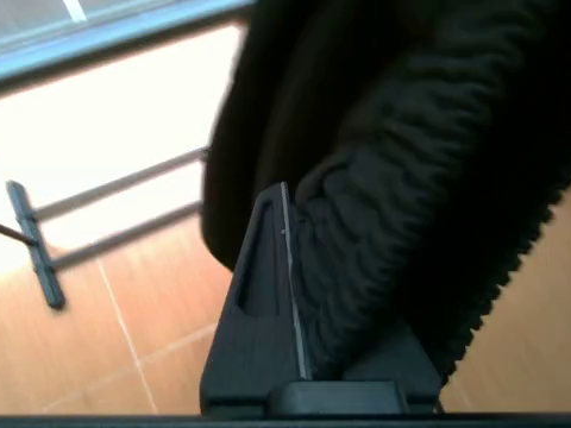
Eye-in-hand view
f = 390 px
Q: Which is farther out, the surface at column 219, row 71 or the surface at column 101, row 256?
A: surface at column 219, row 71
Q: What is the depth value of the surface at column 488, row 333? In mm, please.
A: 1211
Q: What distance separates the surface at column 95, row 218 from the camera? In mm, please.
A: 1088
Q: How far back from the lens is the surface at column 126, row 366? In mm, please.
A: 1015
